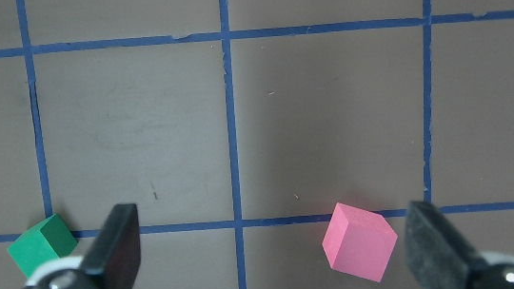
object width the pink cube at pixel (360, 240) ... 0.079m
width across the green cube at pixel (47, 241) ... 0.043m
